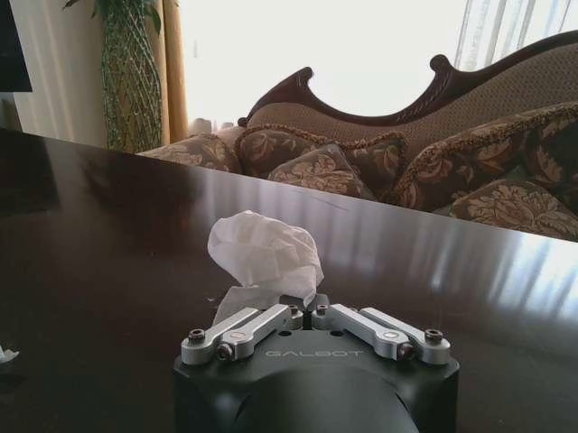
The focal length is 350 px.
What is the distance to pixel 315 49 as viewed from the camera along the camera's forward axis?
208.6 centimetres

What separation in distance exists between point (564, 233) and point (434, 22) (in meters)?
1.36

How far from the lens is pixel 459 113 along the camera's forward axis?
136.5 cm

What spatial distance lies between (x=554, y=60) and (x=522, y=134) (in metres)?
0.33

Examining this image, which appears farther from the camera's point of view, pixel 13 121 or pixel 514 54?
pixel 13 121

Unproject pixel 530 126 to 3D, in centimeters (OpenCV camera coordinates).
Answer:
(77.6, -29.5, 111.0)

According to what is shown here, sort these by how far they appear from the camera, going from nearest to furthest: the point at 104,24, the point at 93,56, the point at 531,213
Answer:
1. the point at 531,213
2. the point at 104,24
3. the point at 93,56

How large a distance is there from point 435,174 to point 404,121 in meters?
0.37

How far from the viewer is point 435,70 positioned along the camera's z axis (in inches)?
54.73

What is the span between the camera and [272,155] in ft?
4.79

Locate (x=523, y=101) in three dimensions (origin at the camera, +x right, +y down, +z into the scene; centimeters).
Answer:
(83.9, -41.7, 123.6)

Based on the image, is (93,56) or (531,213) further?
(93,56)

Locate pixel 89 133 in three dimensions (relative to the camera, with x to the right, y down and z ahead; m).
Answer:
(-1.427, -0.625, 2.556)

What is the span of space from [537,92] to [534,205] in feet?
1.55

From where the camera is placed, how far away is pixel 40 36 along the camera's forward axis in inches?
82.95

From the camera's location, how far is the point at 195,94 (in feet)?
8.41

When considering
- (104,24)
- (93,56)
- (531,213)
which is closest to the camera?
(531,213)

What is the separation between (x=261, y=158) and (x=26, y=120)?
66.05 inches

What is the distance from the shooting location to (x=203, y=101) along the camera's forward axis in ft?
8.37

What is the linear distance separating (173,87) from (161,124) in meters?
0.62

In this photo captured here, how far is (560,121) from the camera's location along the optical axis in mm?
1069

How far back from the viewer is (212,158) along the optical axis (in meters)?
1.41

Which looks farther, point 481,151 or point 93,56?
point 93,56
